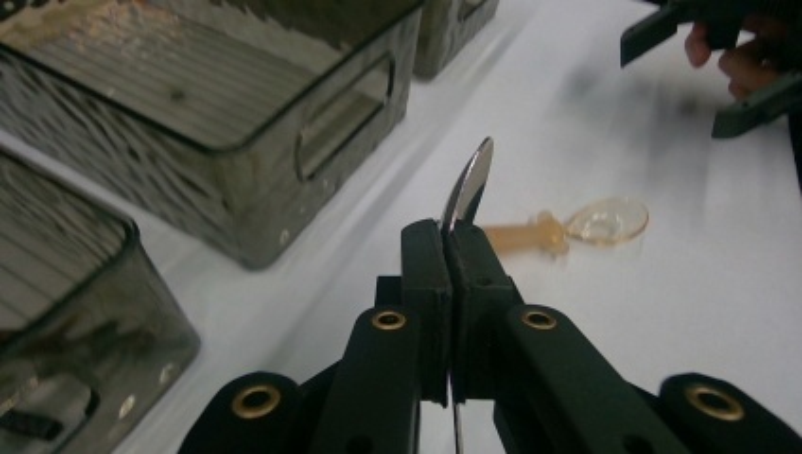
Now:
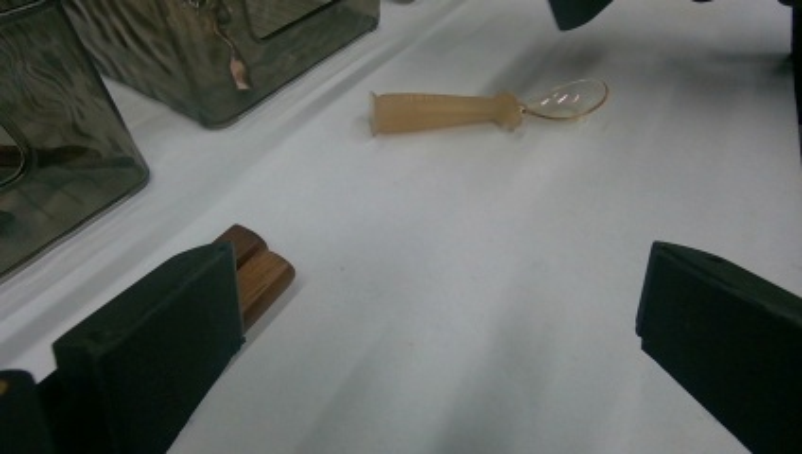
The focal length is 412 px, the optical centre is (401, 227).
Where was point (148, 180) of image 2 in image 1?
[199, 349]
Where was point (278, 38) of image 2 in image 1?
[323, 170]
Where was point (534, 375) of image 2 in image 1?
out of view
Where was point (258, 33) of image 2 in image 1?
[304, 171]
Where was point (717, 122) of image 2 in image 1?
[744, 232]
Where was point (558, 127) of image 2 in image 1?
[600, 248]
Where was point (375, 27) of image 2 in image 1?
[402, 118]
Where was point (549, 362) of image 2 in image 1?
out of view
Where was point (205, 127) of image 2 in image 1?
[246, 268]
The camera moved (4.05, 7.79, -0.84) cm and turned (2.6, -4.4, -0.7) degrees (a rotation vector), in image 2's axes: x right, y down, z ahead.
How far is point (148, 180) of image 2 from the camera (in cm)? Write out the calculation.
In image 1: (199, 349)
Lens distortion: small
With the camera's turn undone = (199, 349) rotated by (-2.6, 4.4, 0.7) degrees = (233, 363)
Disparity in y = 363 - 180 = 183 px
Pixels from centre = 363 - 227 = 136 px
Depth = (focal length * move down - pixels from centre * move ahead) / disparity = (412 * 7.79 - 136 * (-0.84)) / 183 = (3209.48 - (-114.24)) / 183 = 3323.72 / 183 = 18.2 cm
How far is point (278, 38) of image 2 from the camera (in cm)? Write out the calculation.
In image 1: (323, 170)
Lens distortion: small
With the camera's turn undone = (323, 170) rotated by (-2.6, 4.4, 0.7) degrees = (356, 189)
Disparity in y = 189 - 38 = 151 px
Pixels from centre = 189 - 227 = -38 px
Depth = (focal length * move down - pixels from centre * move ahead) / disparity = (412 * 7.79 - (-38) * (-0.84)) / 151 = (3209.48 - 31.92) / 151 = 3177.56 / 151 = 21.0 cm
